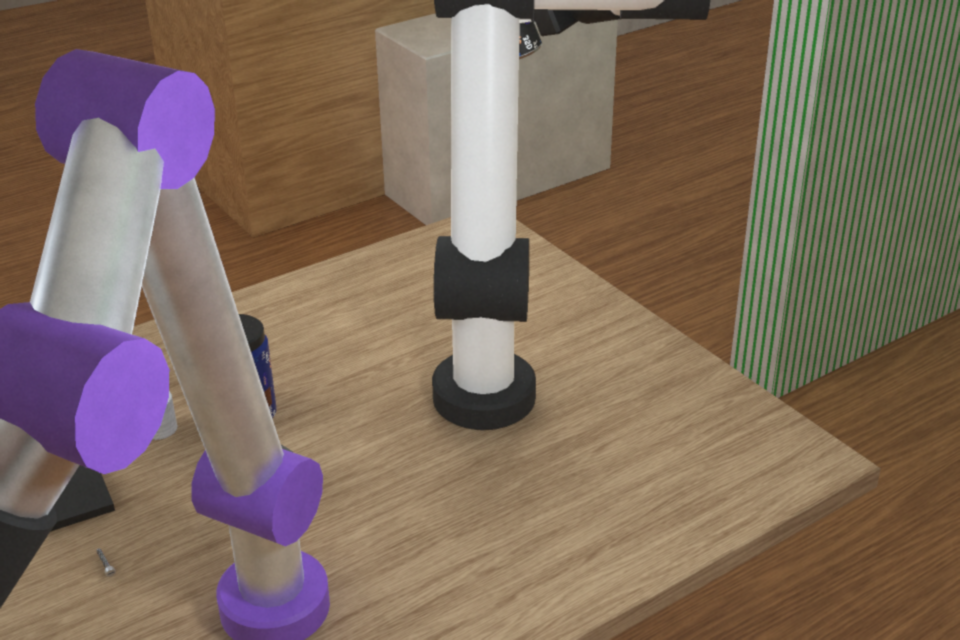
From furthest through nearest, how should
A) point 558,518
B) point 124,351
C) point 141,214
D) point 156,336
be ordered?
point 156,336
point 558,518
point 141,214
point 124,351

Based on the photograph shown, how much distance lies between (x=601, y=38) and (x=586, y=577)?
6.914 feet

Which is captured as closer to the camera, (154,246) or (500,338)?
(154,246)

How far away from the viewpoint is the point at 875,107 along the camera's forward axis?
225.3 centimetres

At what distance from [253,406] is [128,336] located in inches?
12.41

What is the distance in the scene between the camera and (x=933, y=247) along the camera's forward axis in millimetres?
2588

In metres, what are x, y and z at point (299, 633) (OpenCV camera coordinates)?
(-0.163, 0.283, 1.152)

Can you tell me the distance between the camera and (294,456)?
109.3 centimetres

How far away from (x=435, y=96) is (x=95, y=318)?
2237 mm

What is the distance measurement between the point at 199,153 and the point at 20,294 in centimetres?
218.5

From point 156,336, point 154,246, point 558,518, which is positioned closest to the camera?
point 154,246

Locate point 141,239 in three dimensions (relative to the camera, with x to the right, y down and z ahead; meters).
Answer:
(-0.205, -0.049, 0.773)

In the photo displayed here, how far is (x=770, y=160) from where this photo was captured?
89.86 inches

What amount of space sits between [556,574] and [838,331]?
1.462 m

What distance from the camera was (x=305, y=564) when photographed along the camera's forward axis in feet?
3.924

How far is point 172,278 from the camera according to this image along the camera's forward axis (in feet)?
2.950

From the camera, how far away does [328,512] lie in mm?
1306

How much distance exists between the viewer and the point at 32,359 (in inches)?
27.09

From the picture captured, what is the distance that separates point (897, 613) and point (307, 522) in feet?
4.177

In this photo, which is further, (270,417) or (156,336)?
(156,336)

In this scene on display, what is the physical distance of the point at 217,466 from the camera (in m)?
1.053

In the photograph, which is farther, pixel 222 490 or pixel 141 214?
pixel 222 490

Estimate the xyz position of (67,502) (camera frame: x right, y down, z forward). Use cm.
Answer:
(-42.3, 18.7, 130.9)
